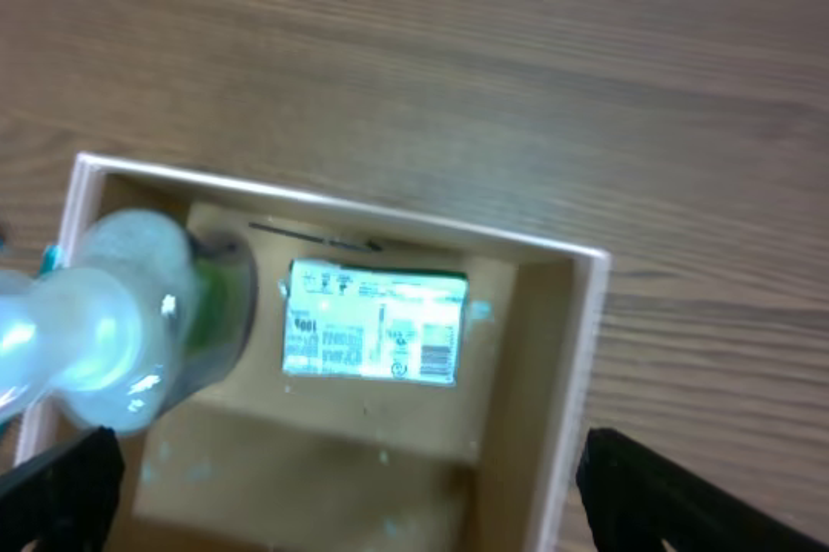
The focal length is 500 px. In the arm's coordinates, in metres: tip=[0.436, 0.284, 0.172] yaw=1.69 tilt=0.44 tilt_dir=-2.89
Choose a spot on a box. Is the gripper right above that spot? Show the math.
Box: at (290, 462)
Where the gripper would land: (362, 349)
Error right in the image: about -0.039 m
Error up in the image: about -0.067 m
Image right, in the arm's axes = (cos(yaw), sin(yaw)) = (cos(1.69), sin(1.69)) = (-0.119, 0.993)
Image up, in the arm's axes = (-sin(yaw), cos(yaw)) = (-0.993, -0.119)
Move = error right * image right + error up * image up = -0.039 * (-0.119, 0.993) + (-0.067) * (-0.993, -0.119) = (0.071, -0.031) m
Goal = tip + move = (0.436, 0.284) + (0.071, -0.031) = (0.507, 0.253) m
Length of the move = sqrt(0.071^2 + (-0.031)^2) = 0.077 m
Lined up (within 0.02 m)? 0.077 >= 0.02, so no
